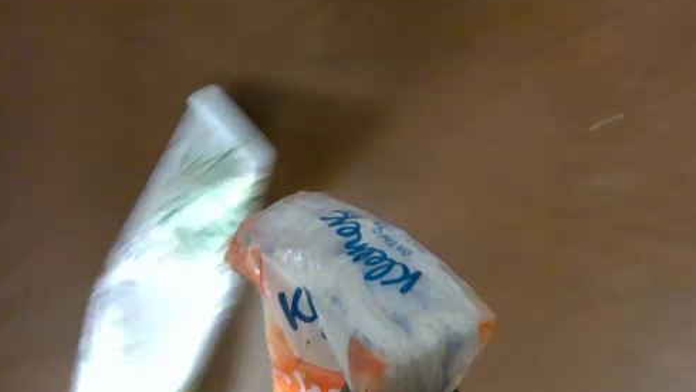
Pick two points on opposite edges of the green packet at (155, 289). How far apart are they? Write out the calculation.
True span ≈ 6.4 cm
Edges: (105, 266), (223, 321)
Span in pixels = √((223 - 105)² + (321 - 266)²) = 130 px
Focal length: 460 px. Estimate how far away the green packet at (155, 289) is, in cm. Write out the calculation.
Depth = focal length × true span / span in pixels = 460 × 6.4 / 130 = 22.6 cm
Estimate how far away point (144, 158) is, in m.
0.266
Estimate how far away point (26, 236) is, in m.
0.326
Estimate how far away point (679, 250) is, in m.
0.161
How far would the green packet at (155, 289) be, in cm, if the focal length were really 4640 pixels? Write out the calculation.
Depth = focal length × true span / span in pixels = 4640 × 6.4 / 130 = 228.4 cm
